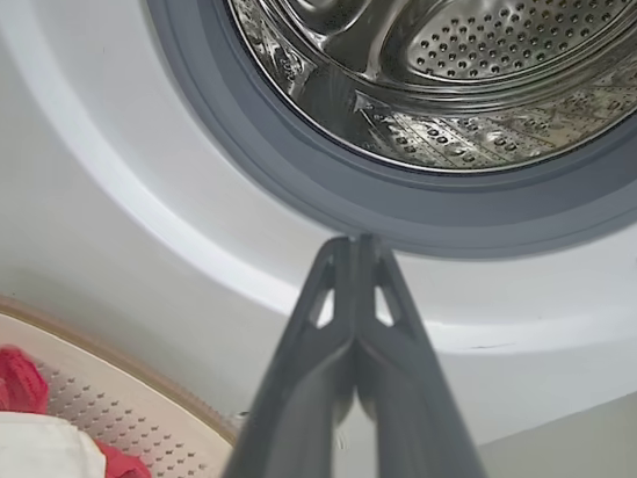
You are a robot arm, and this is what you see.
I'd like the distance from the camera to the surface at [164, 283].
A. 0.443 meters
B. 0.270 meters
A

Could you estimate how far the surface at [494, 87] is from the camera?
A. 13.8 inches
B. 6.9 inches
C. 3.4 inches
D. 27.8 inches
D

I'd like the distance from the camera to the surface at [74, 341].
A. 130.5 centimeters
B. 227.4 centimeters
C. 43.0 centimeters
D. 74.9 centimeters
C

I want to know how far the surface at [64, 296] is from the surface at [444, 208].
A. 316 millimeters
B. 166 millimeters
A

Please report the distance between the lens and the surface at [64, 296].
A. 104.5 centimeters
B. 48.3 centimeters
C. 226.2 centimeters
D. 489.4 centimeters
B

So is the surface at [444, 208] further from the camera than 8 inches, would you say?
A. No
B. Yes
B

